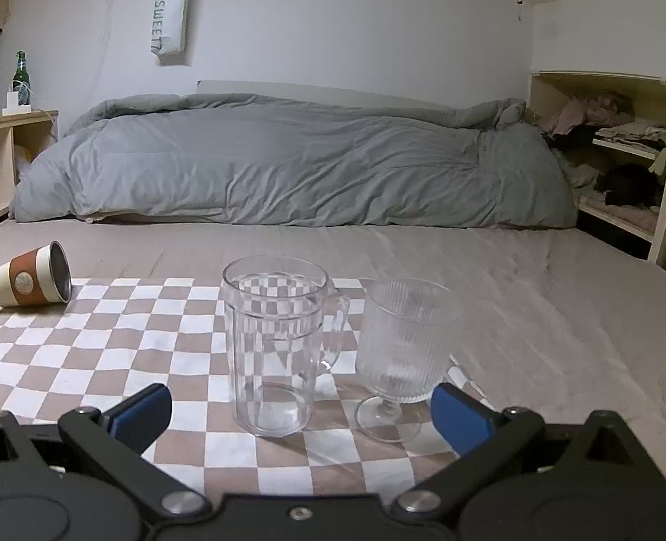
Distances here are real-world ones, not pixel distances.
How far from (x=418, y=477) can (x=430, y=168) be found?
1.109 metres

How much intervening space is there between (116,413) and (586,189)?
173.7 cm

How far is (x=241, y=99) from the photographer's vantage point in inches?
50.76

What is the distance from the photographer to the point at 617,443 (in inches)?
2.69

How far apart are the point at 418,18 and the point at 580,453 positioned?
5.439 feet

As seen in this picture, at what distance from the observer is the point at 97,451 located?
0.063 metres

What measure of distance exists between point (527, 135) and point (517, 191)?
1.132 ft

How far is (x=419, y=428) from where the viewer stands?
32.1cm

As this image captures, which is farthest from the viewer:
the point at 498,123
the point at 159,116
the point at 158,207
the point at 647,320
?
the point at 498,123

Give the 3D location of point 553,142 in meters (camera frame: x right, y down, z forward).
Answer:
(0.910, -0.529, 1.421)

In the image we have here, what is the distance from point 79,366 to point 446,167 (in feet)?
3.935

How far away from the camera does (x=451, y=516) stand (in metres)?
0.055

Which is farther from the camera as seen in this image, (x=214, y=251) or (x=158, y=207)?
(x=158, y=207)

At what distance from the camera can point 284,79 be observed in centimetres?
134.5

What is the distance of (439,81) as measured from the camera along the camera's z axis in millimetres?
1454

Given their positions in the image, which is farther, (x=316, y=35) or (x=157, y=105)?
(x=316, y=35)

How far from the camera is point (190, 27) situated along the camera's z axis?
119.2cm

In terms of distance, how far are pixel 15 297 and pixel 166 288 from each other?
0.694 feet

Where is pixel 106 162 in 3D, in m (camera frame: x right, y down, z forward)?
(-0.625, -0.311, 0.970)

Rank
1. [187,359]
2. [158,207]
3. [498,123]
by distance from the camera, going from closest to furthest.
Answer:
[187,359], [158,207], [498,123]

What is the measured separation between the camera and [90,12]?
42.00 inches

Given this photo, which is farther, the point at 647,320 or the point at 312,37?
the point at 312,37

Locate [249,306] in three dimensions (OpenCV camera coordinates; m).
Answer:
(-0.055, 0.023, 0.261)
